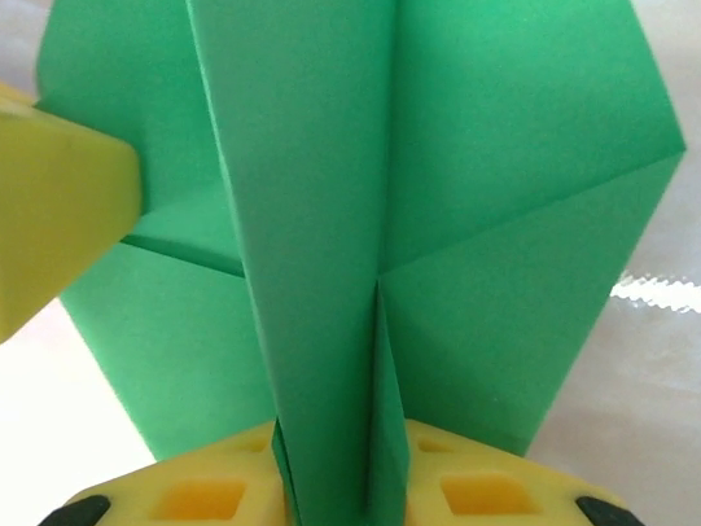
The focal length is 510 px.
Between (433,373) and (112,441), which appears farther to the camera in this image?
(112,441)

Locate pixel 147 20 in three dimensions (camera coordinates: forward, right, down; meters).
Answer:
(0.111, -0.045, -0.054)

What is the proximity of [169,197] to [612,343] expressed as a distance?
0.09 m

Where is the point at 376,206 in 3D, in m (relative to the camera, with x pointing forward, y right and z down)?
(0.094, 0.005, -0.010)

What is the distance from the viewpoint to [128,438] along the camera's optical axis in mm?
119

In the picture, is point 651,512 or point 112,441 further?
point 112,441

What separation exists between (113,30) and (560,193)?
0.10m

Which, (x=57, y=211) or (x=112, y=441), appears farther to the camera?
(x=112, y=441)

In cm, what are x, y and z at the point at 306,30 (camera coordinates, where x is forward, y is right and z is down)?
(7.1, -0.6, -3.3)

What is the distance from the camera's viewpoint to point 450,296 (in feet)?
0.32

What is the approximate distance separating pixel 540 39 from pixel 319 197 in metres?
0.05

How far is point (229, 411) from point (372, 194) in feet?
0.16

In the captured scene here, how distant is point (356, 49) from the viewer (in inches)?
3.22

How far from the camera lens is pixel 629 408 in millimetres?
92

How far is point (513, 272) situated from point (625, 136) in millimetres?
31

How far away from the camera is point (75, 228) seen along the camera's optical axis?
0.240 feet

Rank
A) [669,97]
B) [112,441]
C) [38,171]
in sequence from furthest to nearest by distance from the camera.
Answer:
1. [112,441]
2. [669,97]
3. [38,171]

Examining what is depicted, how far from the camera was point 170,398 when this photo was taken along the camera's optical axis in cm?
10.1

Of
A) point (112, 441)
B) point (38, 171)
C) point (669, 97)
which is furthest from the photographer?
point (112, 441)

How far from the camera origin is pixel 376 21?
0.09 metres

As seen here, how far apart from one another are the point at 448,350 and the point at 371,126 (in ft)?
0.14

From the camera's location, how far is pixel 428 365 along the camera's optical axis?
9.7 centimetres

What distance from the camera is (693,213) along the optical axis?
0.09m
